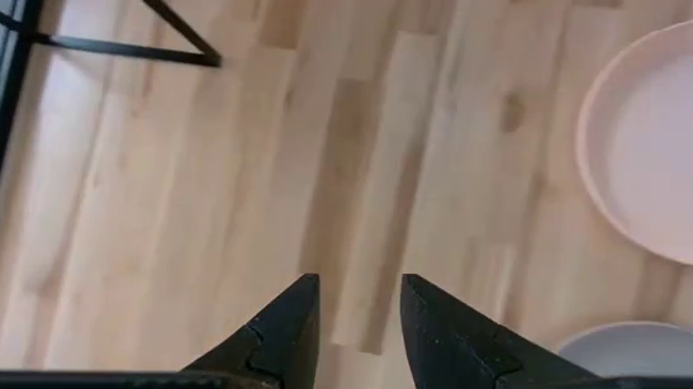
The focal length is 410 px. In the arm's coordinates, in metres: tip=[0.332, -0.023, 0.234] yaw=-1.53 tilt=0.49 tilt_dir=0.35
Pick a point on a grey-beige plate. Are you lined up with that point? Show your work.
Grey-beige plate: at (636, 351)
Where the gripper would land: (388, 277)
Gap right in the picture ~ 0.190 m
Gap up in the picture ~ -0.057 m
Picture right, in the arm's axes = (cos(yaw), sin(yaw)) = (cos(-1.53), sin(-1.53)) = (0.041, -0.999)
Picture up, in the arm's axes = (-sin(yaw), cos(yaw)) = (0.999, 0.041)
Move = gap right * picture right + gap up * picture up = 0.190 * (0.041, -0.999) + (-0.057) * (0.999, 0.041) = (-0.049, -0.192) m
Goal = tip + move = (0.332, -0.023) + (-0.049, -0.192) = (0.283, -0.215) m
Distance to move = sqrt((-0.049)**2 + (-0.192)**2) = 0.198 m
Lined up (within 0.02 m)? 0.198 >= 0.02, so no
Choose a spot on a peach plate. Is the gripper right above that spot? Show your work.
Peach plate: at (668, 156)
Where the gripper would land: (388, 277)
Gap right in the picture ~ 0.221 m
Gap up in the picture ~ 0.095 m
Picture right, in the arm's axes = (cos(yaw), sin(yaw)) = (cos(-1.53), sin(-1.53)) = (0.041, -0.999)
Picture up, in the arm's axes = (-sin(yaw), cos(yaw)) = (0.999, 0.041)
Move = gap right * picture right + gap up * picture up = 0.221 * (0.041, -0.999) + 0.095 * (0.999, 0.041) = (0.104, -0.217) m
Goal = tip + move = (0.332, -0.023) + (0.104, -0.217) = (0.436, -0.240) m
Distance to move = sqrt(0.104**2 + (-0.217)**2) = 0.241 m
Lined up (within 0.02 m)? 0.241 >= 0.02, so no
